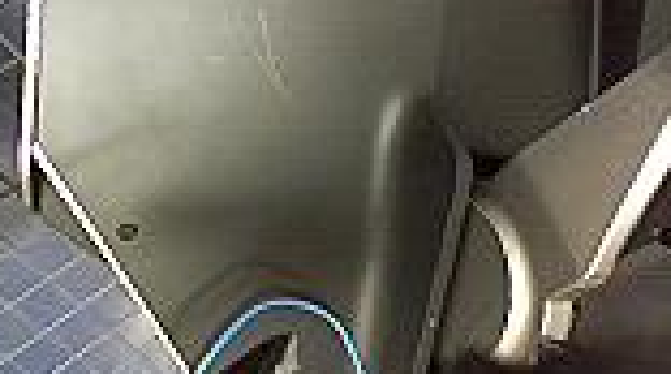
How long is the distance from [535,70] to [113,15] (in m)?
0.311

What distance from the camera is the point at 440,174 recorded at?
0.229 metres

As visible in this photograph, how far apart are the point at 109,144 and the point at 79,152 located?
1.4 centimetres

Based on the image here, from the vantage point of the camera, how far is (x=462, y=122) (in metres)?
0.299

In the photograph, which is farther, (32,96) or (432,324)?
(432,324)

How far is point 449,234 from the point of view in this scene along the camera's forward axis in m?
0.224

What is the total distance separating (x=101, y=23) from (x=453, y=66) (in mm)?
231

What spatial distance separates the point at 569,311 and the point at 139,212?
224mm

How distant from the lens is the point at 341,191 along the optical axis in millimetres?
242

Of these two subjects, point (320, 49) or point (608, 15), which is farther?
point (608, 15)

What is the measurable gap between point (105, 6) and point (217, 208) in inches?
4.50

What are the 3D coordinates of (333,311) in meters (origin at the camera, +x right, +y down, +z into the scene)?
(-0.001, 0.080, 0.245)

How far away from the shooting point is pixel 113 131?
198mm

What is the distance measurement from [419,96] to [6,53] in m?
0.437

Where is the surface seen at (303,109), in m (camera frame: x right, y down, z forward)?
(-0.019, -0.046, 0.230)

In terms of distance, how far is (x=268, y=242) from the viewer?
229 millimetres

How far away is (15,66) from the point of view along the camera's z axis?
0.414 metres

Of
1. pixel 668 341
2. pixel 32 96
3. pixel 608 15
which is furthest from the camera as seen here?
pixel 608 15

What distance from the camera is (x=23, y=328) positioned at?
0.468 metres

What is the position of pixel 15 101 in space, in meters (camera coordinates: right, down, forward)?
(-0.346, -0.093, 0.420)

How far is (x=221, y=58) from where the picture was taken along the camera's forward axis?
0.700 ft

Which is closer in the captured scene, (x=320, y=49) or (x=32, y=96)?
(x=32, y=96)

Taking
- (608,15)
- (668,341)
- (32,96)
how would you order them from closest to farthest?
(32,96)
(668,341)
(608,15)
